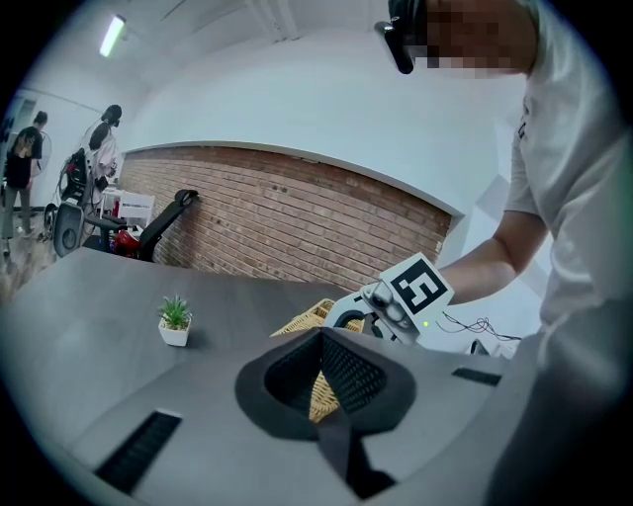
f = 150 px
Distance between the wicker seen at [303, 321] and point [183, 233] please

149.6 cm

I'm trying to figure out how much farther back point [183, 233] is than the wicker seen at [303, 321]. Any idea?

81.4 cm

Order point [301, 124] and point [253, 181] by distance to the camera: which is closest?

point [301, 124]

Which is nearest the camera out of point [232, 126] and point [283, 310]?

point [283, 310]

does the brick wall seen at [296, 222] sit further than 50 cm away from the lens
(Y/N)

Y

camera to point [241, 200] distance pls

96.1 cm

